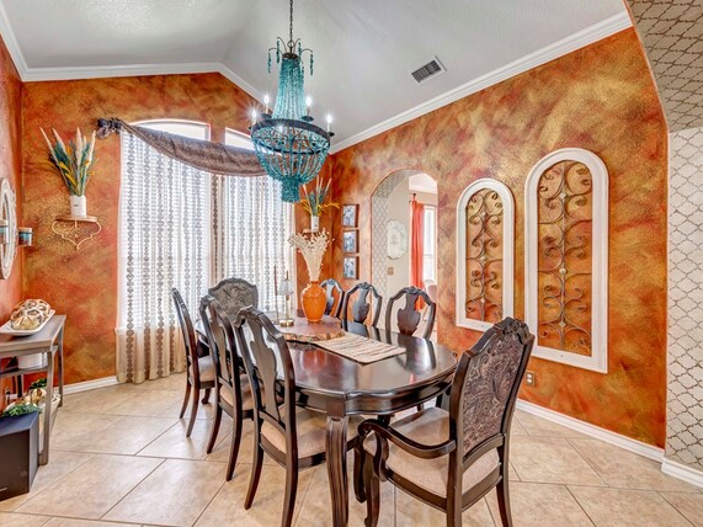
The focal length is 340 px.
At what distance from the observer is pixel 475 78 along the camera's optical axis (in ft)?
10.5

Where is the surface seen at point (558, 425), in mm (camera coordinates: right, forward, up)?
(1679, 2733, -1312)

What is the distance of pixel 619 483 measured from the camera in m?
2.03

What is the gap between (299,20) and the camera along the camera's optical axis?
340 cm

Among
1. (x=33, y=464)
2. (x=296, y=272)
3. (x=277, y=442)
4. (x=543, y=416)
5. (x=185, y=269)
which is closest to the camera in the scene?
(x=277, y=442)

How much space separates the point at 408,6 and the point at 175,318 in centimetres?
387

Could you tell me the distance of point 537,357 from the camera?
289cm

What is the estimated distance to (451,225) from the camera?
3594 millimetres

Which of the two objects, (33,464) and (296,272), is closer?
(33,464)

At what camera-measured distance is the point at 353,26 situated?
324 cm

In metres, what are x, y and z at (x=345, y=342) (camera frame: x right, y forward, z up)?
(-0.04, 2.30, -0.53)

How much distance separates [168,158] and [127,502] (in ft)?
10.8

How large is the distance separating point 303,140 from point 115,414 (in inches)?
111

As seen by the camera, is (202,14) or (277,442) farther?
(202,14)

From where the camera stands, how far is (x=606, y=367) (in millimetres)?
2470

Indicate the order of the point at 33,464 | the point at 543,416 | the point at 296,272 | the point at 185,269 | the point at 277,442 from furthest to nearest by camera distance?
the point at 296,272 → the point at 185,269 → the point at 543,416 → the point at 33,464 → the point at 277,442

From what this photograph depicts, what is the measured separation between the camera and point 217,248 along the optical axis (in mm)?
4248

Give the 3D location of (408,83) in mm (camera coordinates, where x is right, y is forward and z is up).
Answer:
(599, 3590, 1889)

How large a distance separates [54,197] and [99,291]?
3.20 ft

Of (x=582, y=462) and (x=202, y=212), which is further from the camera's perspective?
(x=202, y=212)

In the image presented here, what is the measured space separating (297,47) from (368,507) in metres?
4.12

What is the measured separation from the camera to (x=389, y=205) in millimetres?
4851

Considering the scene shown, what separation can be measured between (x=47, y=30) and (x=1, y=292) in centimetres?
207
